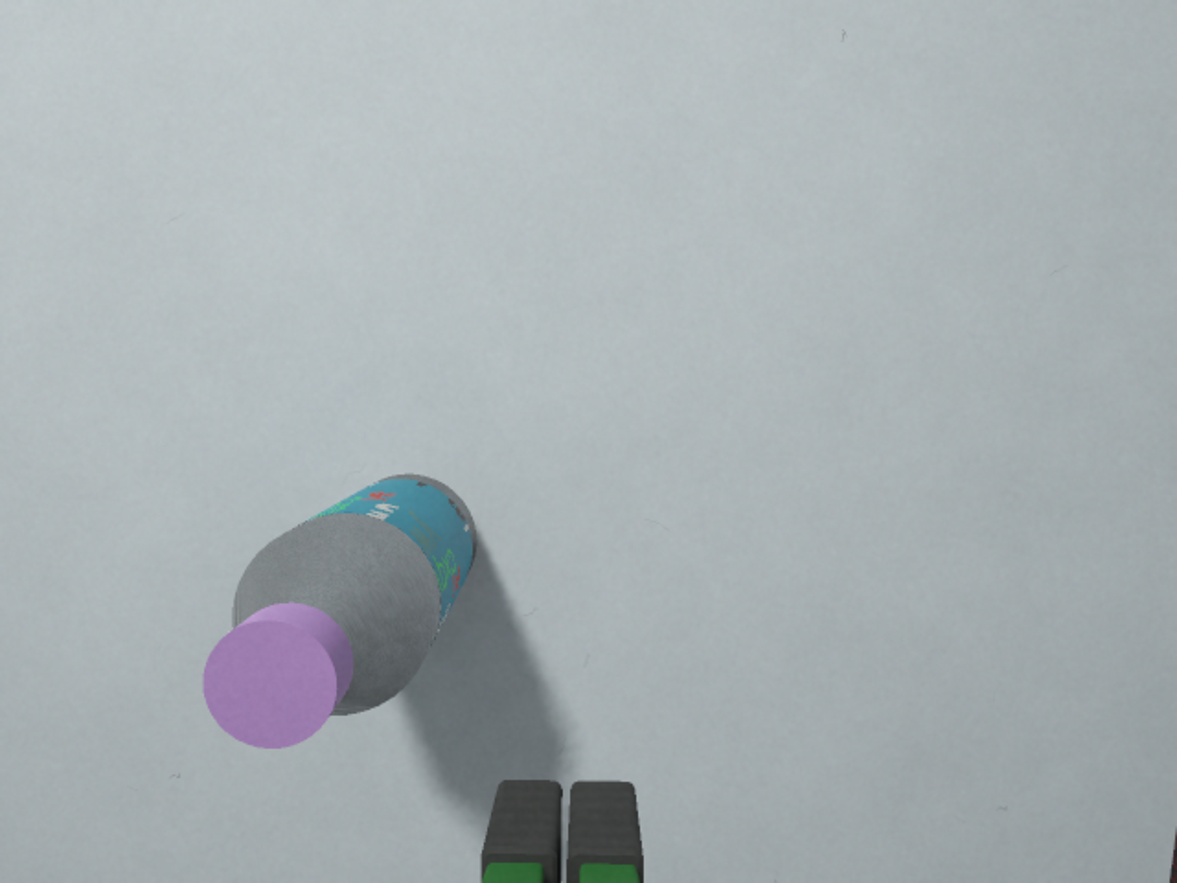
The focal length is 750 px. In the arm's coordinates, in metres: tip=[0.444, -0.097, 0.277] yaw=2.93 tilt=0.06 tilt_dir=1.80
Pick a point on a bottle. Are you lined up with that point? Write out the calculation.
Bottle: at (339, 611)
Going straight down, the gripper lands at: (569, 517)
Offset right in the picture ~ -0.057 m
Offset up in the picture ~ 0.001 m
Picture right, in the arm's axes = (cos(yaw), sin(yaw)) = (cos(2.93), sin(2.93)) = (-0.978, 0.210)
Picture up, in the arm's axes = (-sin(yaw), cos(yaw)) = (-0.210, -0.978)
Move = offset right * picture right + offset up * picture up = -0.057 * (-0.978, 0.210) + 0.001 * (-0.210, -0.978) = (0.056, -0.013) m
Target = tip + move = (0.444, -0.097) + (0.056, -0.013) = (0.500, -0.110) m
Distance to move = sqrt(0.056**2 + (-0.013)**2) = 0.057 m
Lined up (within 0.02 m)? 0.057 >= 0.02, so no
